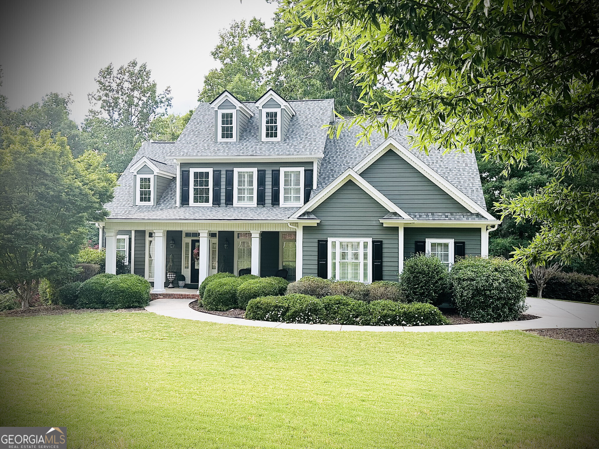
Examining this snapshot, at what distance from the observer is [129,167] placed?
22.9m

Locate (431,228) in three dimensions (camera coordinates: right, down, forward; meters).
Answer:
(4.91, 0.15, 17.70)

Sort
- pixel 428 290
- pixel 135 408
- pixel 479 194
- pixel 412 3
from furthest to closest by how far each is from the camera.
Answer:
pixel 479 194 > pixel 428 290 > pixel 135 408 > pixel 412 3

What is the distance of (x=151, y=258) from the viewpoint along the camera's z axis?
23.1 meters

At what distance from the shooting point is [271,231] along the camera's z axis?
2216 centimetres

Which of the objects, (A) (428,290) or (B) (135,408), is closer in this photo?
(B) (135,408)

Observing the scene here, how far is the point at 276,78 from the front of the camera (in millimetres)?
33094

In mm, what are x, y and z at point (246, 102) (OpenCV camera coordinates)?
(-2695, -6249, 24312)

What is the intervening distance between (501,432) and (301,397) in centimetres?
262

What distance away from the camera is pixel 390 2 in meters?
4.48

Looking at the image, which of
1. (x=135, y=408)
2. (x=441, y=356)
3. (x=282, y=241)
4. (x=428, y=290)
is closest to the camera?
(x=135, y=408)

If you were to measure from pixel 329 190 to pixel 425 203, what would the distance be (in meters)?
3.76

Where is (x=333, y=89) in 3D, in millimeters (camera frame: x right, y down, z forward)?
(2088, -8326, 29438)

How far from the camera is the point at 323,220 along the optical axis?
17.6 m

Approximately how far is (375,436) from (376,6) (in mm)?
4604

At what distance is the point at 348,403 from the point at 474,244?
12.4m

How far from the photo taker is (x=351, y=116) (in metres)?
27.7

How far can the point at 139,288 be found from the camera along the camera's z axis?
16.9 meters

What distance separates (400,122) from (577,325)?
11338 millimetres

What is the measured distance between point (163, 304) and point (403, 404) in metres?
12.9

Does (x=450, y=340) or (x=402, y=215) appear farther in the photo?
(x=402, y=215)

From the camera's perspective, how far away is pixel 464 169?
64.5 feet

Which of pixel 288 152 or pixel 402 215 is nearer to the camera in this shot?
pixel 402 215
